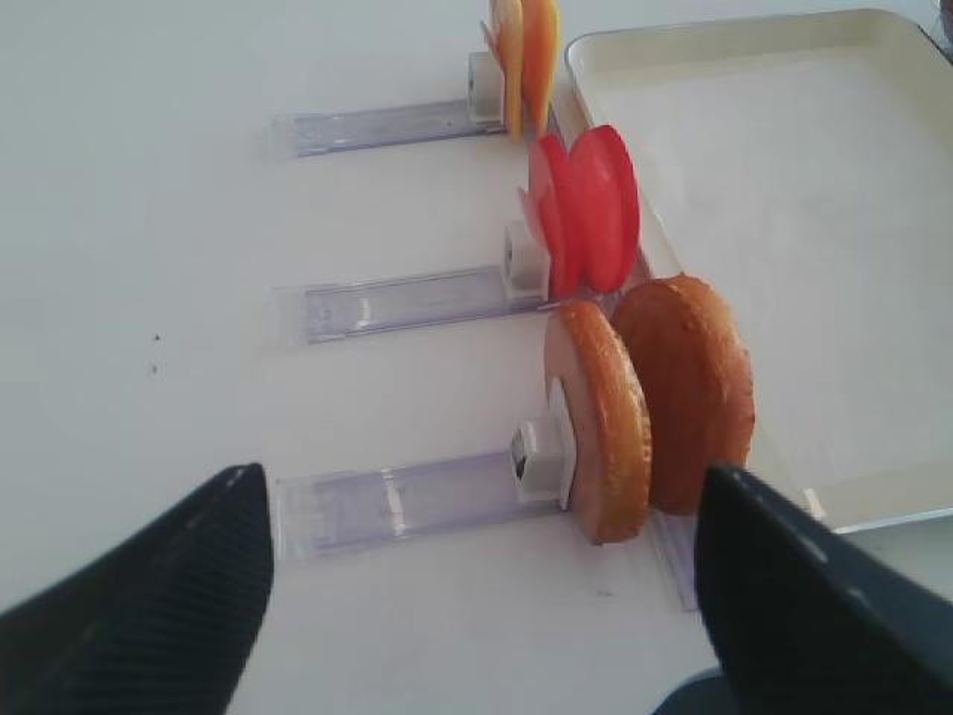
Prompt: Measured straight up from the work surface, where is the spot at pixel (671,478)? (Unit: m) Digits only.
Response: 0.046

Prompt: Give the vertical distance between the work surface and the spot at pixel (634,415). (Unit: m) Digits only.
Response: 0.096

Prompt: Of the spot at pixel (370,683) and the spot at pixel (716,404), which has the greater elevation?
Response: spot at pixel (716,404)

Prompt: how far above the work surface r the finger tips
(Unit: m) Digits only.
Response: 0.202

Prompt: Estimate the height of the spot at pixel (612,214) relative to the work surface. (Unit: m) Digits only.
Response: 0.072

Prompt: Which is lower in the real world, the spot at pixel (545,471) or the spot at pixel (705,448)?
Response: spot at pixel (545,471)

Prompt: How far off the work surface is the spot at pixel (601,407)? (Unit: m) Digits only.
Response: 0.096

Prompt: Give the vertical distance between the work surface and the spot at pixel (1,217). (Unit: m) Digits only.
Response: 0.000

